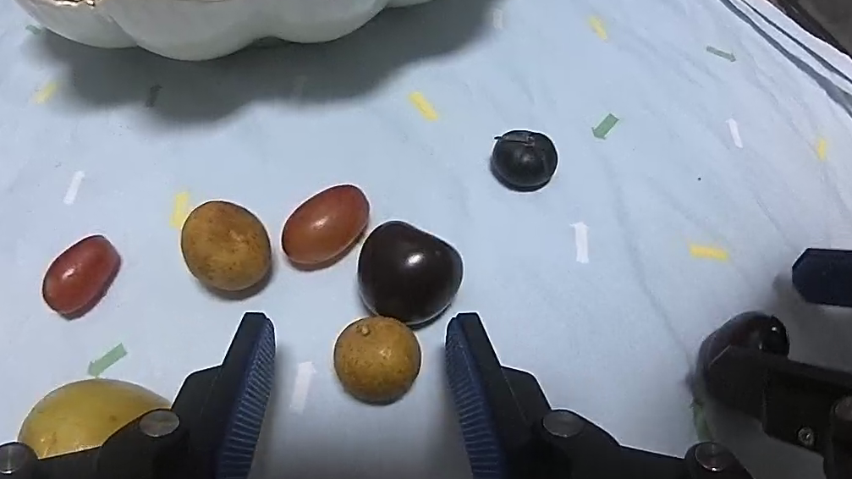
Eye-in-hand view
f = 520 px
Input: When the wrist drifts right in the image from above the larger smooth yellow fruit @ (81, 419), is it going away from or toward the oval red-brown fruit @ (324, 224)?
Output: toward
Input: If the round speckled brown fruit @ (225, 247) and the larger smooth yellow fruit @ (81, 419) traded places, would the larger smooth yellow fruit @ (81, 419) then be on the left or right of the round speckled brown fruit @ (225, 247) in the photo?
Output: right
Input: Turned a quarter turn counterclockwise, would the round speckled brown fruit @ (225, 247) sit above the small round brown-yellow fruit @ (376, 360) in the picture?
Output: no
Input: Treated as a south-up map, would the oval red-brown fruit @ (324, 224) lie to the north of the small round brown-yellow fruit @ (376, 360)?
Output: no
